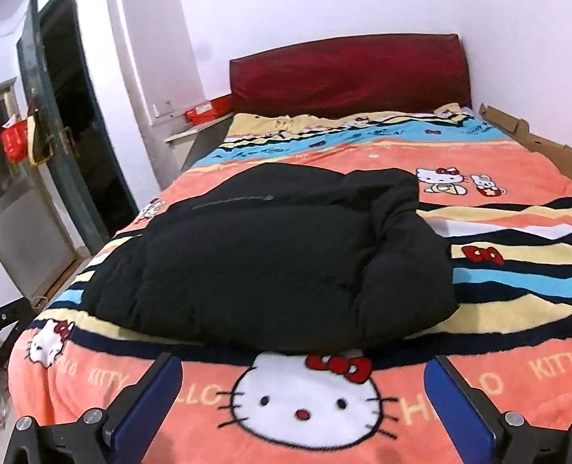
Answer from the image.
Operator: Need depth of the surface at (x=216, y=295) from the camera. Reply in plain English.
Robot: The camera is 29.5 cm from the surface at (x=216, y=295).
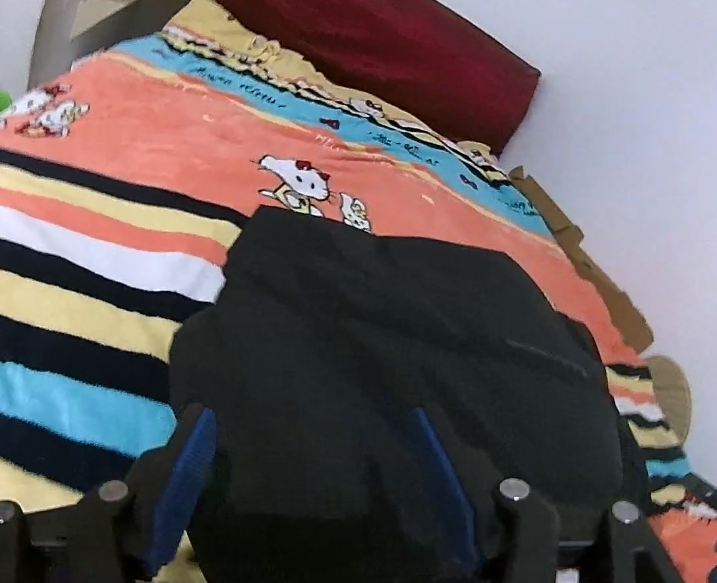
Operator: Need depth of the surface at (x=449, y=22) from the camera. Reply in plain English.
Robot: The camera is 137.9 cm from the surface at (x=449, y=22).
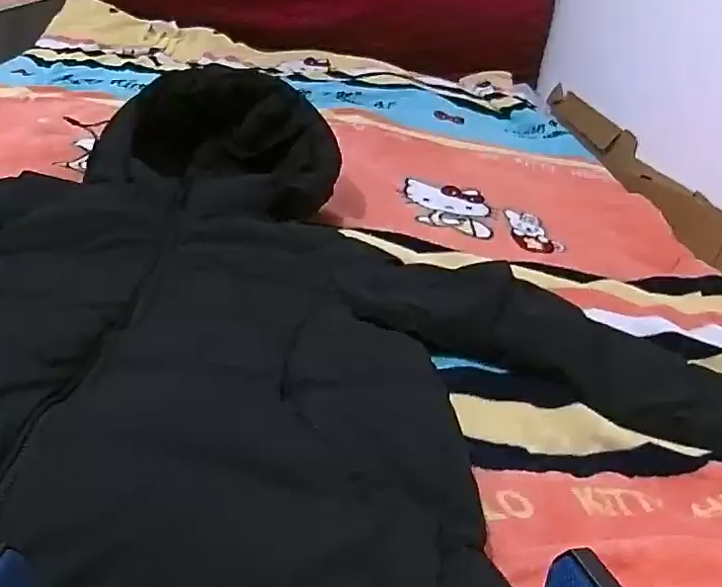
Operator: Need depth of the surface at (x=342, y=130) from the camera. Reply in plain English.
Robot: The camera is 113.7 cm from the surface at (x=342, y=130).
